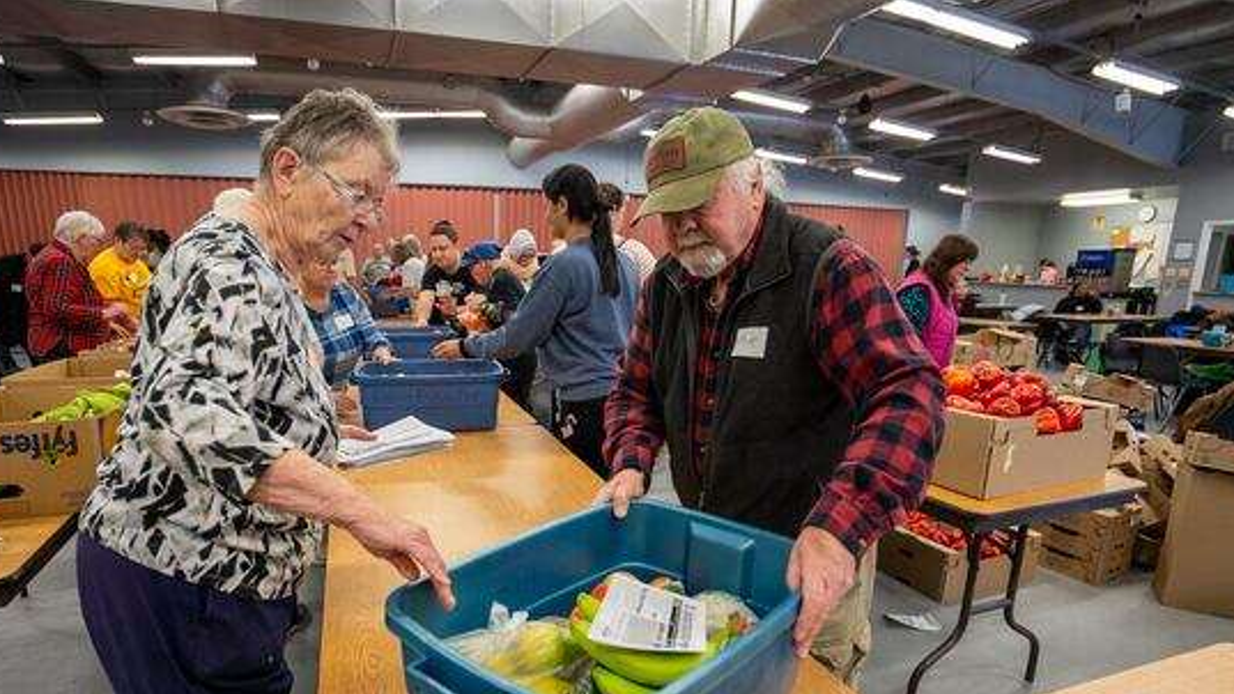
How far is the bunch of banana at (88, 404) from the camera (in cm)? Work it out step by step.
Endpoints: (34, 416), (128, 396)
Real size: about 27.0 cm
Apparent size = sqrt((128 - 34)^2 + (416 - 396)^2) = 96 px
Focal length: about 690 px
Depth = focal length * real size / apparent size = 690 * 27.0 / 96 = 194.1 cm
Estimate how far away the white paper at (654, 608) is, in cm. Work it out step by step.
Endpoints: (597, 607), (707, 642)
Real size: about 12.8 cm
Apparent size = sqrt((707 - 597)^2 + (642 - 607)^2) = 115 px
Depth = focal length * real size / apparent size = 690 * 12.8 / 115 = 76.8 cm
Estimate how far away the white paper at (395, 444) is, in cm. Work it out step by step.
Endpoints: (336, 460), (450, 432)
Real size: about 38.4 cm
Apparent size = sqrt((450 - 336)^2 + (460 - 432)^2) = 117 px
Depth = focal length * real size / apparent size = 690 * 38.4 / 117 = 226.5 cm
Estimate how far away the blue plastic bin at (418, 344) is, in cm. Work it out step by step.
Endpoints: (385, 335), (453, 335)
Real size: about 36.2 cm
Apparent size = 453 - 385 = 68 px
Depth = focal length * real size / apparent size = 690 * 36.2 / 68 = 367.3 cm
